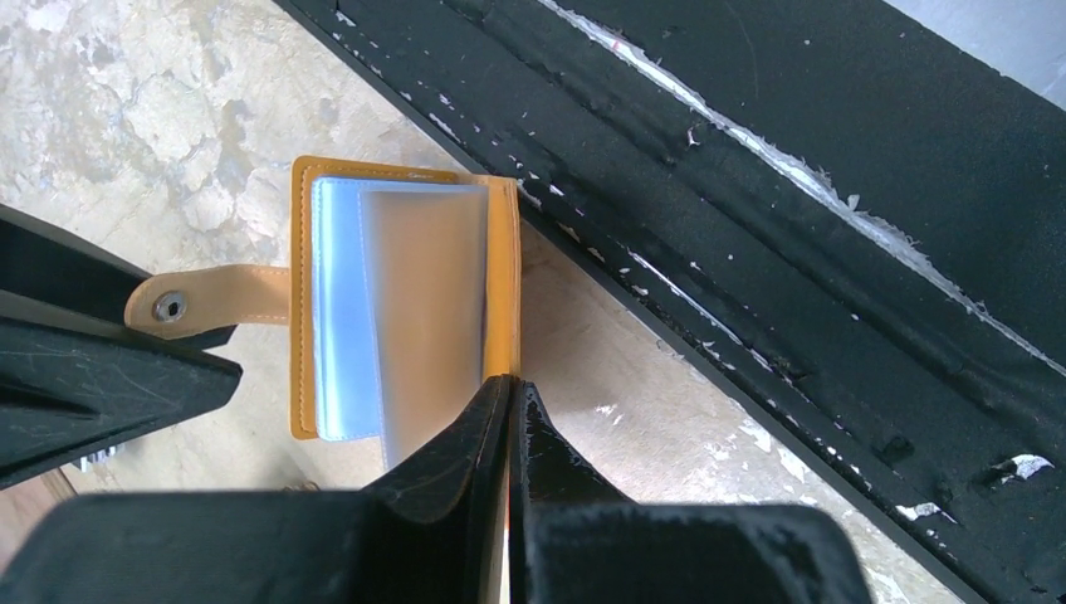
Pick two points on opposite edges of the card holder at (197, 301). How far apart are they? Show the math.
Real span ~ 11.3 cm
Edges: (142, 284), (518, 327)
Span in the image = sqrt((518 - 142)**2 + (327 - 284)**2) = 378 px
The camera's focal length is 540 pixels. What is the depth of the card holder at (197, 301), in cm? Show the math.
Distance from the camera = focal length * real span / span in the image = 540 * 11.3 / 378 = 16.1 cm
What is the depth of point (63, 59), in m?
0.333
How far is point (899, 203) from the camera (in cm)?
15.1
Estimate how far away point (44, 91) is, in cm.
34.8
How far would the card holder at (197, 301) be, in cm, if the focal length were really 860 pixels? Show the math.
Distance from the camera = focal length * real span / span in the image = 860 * 11.3 / 378 = 25.7 cm
